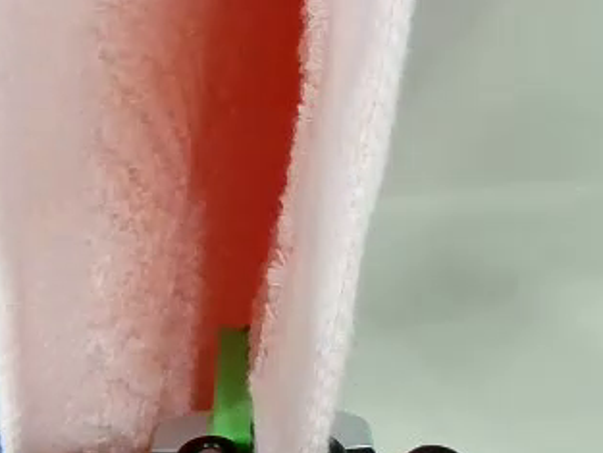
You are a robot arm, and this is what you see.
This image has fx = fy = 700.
Input: Given 44 inches, is point (459, 85) nearer the camera than that?
Output: yes
Input: How far off is point (424, 265) from whoever took this picture?
Output: 20.5 inches
Input: Not the pixel distance, the real one: how far is point (420, 346) from point (490, 149)?
Output: 6.5 inches
Input: For my depth test, please say which of point (420, 346) and point (530, 33) is the farther object.
Output: point (420, 346)
